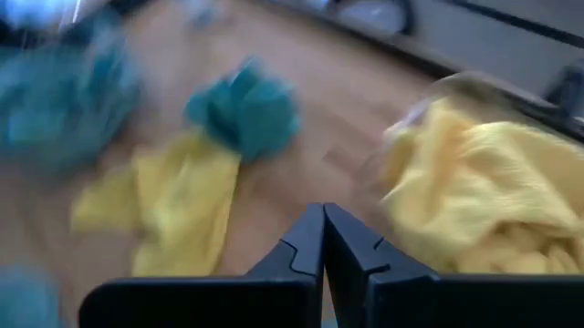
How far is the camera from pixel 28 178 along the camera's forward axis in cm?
43.9

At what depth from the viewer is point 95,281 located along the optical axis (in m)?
0.351

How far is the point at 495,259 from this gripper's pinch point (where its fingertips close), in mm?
167

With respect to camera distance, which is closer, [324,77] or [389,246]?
[389,246]

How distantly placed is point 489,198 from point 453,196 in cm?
2.4

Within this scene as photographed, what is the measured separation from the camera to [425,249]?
9.22 inches

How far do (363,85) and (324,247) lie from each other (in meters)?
0.372

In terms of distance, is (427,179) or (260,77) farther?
(260,77)

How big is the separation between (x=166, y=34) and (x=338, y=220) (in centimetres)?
58.3

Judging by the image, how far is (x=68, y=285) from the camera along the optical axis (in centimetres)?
35.4

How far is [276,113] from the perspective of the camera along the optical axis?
337 mm

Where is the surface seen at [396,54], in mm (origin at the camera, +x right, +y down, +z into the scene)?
(144, -160, 427)

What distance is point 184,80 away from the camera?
48.1cm

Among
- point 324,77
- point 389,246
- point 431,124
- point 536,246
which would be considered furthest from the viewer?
point 324,77

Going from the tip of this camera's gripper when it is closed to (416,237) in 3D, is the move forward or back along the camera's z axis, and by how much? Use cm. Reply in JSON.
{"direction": "forward", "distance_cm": 12.4}

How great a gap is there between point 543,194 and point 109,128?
1.669 feet

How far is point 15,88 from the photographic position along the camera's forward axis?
0.368m

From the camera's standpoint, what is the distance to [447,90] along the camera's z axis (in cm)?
39.3

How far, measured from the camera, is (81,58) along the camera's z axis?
41.6cm

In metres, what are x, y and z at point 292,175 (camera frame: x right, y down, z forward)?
(-0.006, 0.013, 0.375)

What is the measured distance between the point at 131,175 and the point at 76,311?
0.166 meters

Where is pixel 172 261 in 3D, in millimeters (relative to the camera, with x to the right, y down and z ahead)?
(-132, 103, 311)

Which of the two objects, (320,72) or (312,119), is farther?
(320,72)

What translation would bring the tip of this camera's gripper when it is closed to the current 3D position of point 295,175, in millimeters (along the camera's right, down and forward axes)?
(-13, -5, 265)

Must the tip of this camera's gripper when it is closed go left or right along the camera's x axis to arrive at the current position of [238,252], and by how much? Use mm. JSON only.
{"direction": "left", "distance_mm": 78}

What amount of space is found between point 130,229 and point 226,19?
39.0cm

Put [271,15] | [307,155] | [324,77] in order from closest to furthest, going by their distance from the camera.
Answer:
[307,155]
[324,77]
[271,15]
